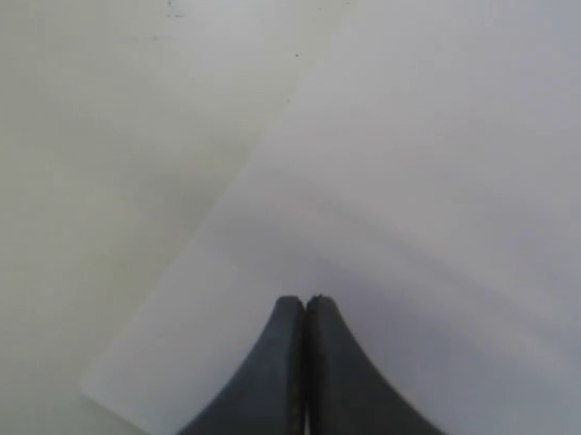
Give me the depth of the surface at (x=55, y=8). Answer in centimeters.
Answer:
16.2
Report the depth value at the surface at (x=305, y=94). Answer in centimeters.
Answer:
16.6
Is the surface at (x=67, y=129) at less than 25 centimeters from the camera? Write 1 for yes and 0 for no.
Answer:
1
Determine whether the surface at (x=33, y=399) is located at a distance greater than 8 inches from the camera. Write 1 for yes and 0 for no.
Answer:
0
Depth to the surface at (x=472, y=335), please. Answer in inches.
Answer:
5.5
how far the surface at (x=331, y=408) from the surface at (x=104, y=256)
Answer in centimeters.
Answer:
8.1
